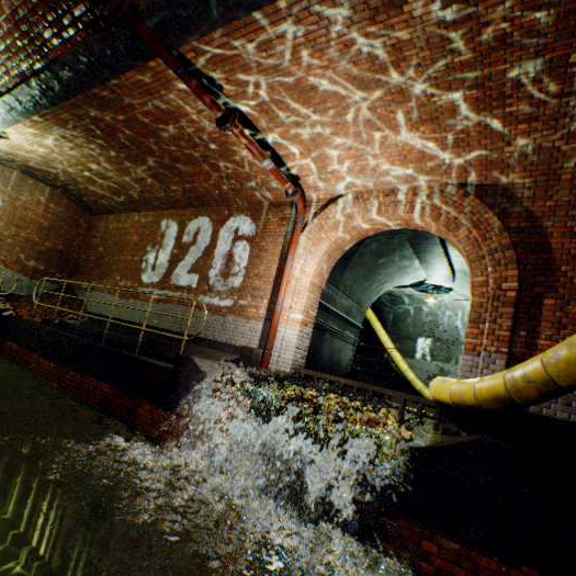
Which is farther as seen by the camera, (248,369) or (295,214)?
(295,214)

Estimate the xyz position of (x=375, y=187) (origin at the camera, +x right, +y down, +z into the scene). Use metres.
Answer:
(1.79, -2.06, 7.54)

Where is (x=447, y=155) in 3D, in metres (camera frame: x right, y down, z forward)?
(2.70, -2.25, 6.35)

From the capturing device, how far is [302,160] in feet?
24.7

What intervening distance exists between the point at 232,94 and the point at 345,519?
21.4 feet

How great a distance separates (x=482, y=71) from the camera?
489 cm

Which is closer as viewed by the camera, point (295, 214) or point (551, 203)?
point (551, 203)

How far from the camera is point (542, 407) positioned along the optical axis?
5245 millimetres

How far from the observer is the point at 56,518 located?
6.48 metres

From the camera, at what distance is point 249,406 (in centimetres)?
516

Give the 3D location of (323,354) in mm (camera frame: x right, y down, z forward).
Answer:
(1015, 2029, 10448)

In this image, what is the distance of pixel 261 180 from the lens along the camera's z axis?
8.54 metres

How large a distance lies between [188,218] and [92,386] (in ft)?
18.5

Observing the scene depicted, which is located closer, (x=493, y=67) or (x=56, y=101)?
(x=493, y=67)

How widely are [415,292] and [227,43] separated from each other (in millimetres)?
11768

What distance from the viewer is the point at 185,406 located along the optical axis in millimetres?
5563

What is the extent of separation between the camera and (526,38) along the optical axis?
4369 millimetres

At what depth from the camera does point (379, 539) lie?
3.76 metres

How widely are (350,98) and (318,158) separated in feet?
5.45

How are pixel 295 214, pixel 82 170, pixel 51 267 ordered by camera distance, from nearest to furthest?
pixel 295 214
pixel 82 170
pixel 51 267

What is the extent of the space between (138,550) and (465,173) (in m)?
8.44

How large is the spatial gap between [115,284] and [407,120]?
33.0 ft

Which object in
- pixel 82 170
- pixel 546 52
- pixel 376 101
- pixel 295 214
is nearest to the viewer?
pixel 546 52
